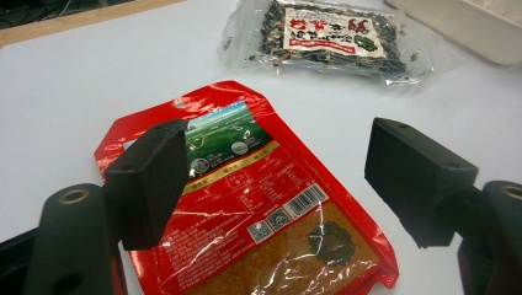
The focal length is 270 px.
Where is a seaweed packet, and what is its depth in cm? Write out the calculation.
Pixel: (329, 37)
Edge pixels: (226, 27), (427, 53)
Span in the image = √((427 - 226)² + (53 - 27)²) = 203 px
Physical span ≈ 25.0 cm
Distance = focal length × physical span / span in the image = 270 × 25.0 / 203 = 33.3 cm
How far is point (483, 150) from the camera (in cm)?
25.6
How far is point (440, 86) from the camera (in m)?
0.31
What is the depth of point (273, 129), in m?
0.24
